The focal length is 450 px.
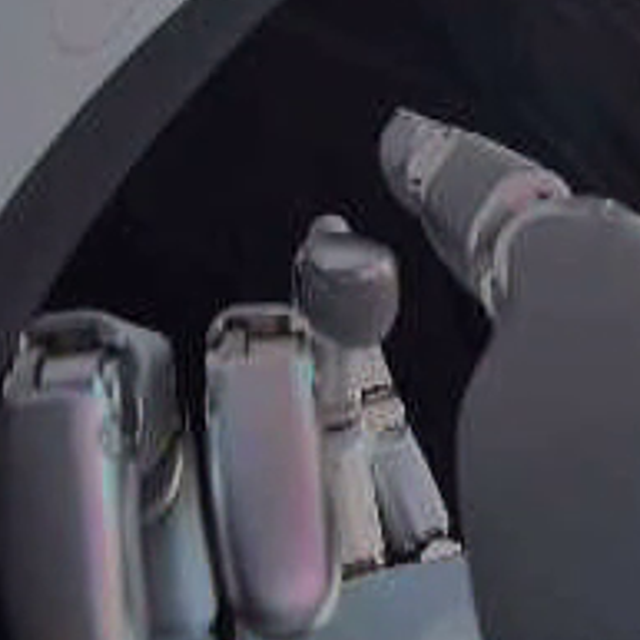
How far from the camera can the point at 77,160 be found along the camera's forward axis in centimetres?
25.4

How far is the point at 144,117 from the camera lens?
0.31 m

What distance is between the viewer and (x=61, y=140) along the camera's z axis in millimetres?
228

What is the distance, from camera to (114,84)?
25.1 cm

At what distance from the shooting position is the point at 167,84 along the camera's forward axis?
31.0cm

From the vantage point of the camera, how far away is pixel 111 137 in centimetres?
27.9

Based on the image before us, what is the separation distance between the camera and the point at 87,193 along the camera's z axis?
28.5 centimetres
